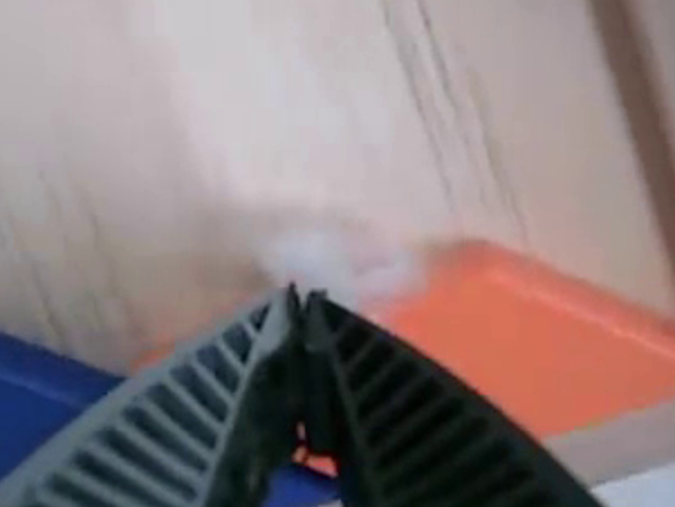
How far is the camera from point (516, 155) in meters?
0.11

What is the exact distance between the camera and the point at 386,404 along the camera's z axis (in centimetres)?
10.6

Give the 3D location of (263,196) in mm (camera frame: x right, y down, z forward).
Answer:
(-9, -7, 117)

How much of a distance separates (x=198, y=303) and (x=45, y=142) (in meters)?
0.03

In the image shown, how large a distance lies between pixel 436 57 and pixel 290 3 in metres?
0.02

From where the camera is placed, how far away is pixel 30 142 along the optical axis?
11.5cm

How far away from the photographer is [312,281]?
12.2 centimetres

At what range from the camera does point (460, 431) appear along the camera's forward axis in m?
0.10

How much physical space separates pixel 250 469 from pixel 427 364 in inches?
0.84

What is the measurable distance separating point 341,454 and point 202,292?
2.7 centimetres

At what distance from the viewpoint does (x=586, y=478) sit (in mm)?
128

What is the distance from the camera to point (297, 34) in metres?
0.11

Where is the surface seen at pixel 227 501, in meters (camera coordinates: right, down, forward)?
(-0.011, 0.024, 0.102)

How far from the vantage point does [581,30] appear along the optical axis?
0.354 feet

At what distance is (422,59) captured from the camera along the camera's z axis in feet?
0.36

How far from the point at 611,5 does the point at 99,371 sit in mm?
73

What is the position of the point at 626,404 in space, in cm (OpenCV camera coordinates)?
(3.4, 1.7, 12.3)

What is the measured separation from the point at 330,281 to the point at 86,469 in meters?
0.04
